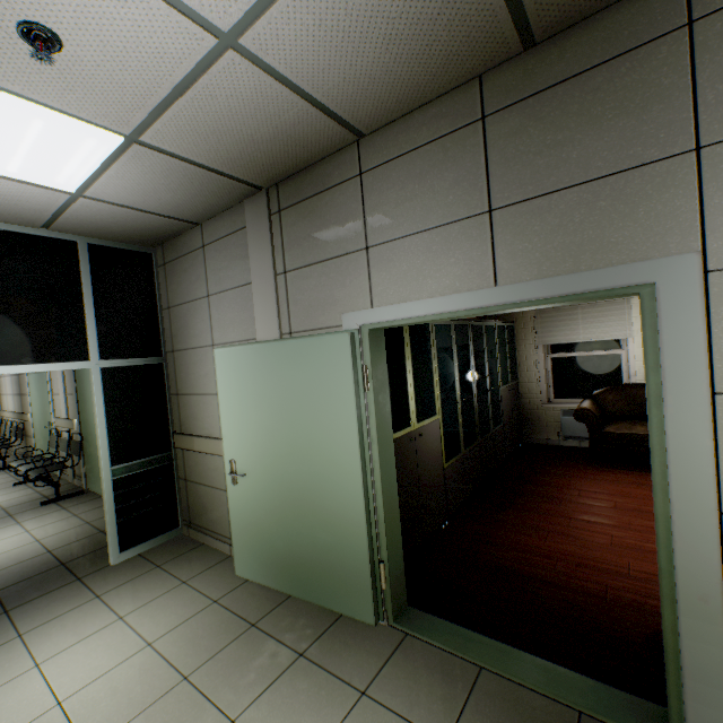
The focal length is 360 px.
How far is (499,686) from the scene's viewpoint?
200cm

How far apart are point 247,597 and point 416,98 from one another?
12.2 feet

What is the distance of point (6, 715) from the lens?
208cm

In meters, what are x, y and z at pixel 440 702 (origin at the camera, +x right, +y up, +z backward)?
(0.42, -1.83, -1.94)

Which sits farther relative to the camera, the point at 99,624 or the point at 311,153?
the point at 99,624

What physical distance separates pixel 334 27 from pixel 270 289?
1779 millimetres

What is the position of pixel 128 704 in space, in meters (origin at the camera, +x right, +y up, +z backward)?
(-1.35, -1.98, -2.09)

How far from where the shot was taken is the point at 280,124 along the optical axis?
214 centimetres

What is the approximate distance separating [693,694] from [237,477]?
2974 mm

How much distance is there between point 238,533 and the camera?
3.16 metres

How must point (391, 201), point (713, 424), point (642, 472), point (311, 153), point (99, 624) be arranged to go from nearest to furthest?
point (713, 424)
point (391, 201)
point (311, 153)
point (99, 624)
point (642, 472)

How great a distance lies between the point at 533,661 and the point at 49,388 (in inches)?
344

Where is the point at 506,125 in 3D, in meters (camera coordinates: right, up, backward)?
(0.74, 1.20, -1.85)

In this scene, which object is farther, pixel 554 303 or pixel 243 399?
pixel 243 399

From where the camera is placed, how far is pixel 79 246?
3.55 metres

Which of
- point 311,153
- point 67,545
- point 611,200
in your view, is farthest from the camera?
point 67,545

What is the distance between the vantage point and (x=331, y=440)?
2566mm

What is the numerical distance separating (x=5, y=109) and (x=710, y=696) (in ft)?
13.9

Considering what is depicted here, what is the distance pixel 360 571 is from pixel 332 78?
2.96 metres

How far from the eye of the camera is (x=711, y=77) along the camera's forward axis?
1.40 metres

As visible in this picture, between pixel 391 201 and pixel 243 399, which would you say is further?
pixel 243 399

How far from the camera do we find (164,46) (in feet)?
5.11

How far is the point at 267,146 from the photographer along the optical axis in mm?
2342
